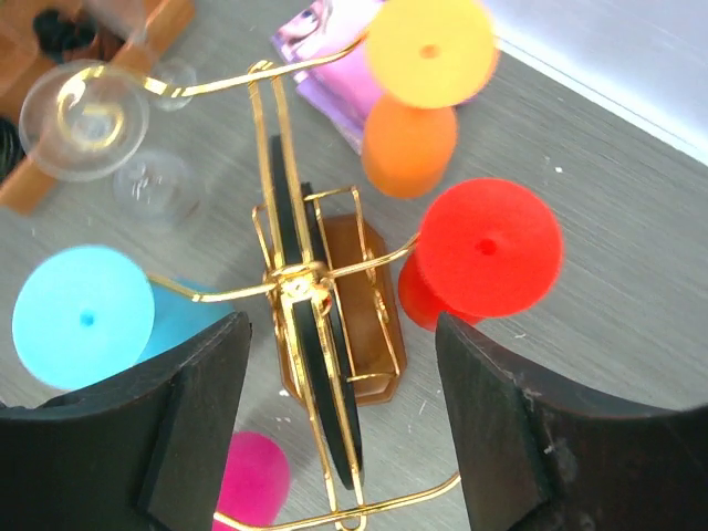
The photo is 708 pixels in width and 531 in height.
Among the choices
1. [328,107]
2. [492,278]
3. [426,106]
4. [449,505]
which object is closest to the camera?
[492,278]

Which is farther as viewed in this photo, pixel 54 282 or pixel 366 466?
pixel 366 466

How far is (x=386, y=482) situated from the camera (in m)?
0.461

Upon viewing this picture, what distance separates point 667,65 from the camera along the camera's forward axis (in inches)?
18.98

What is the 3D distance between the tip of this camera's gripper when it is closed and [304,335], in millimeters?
71

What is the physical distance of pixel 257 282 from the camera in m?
0.508

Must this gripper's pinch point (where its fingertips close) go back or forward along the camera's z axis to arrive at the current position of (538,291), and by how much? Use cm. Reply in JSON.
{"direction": "forward", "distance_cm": 6.5}

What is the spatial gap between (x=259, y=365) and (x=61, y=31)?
46.1 centimetres

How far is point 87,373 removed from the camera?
224 millimetres

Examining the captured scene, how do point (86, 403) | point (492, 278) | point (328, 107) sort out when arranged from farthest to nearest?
point (328, 107), point (492, 278), point (86, 403)

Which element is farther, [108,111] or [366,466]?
[366,466]

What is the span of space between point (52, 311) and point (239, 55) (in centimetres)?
45.6

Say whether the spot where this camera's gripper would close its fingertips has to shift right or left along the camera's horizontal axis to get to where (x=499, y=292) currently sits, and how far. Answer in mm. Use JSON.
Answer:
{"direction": "right", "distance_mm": 78}

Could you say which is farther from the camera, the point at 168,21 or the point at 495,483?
the point at 168,21

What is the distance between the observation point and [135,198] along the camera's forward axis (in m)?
0.533

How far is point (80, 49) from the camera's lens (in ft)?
1.620

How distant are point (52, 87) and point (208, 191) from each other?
28.2 centimetres

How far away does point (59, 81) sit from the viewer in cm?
25.1

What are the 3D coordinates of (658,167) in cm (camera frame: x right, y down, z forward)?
(38.0, -12.6, 52.6)

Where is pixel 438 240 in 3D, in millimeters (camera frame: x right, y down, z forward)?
(48, -16, 229)

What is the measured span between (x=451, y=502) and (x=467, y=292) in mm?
335

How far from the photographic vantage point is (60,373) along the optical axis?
8.85 inches

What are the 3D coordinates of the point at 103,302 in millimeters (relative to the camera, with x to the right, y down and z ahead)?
(-131, 17, 231)

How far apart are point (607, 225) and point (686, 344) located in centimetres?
15.7

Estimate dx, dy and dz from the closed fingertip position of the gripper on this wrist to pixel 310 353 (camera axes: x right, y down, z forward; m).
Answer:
(-0.017, 0.024, 0.069)

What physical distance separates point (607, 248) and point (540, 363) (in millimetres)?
160

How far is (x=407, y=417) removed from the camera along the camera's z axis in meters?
0.474
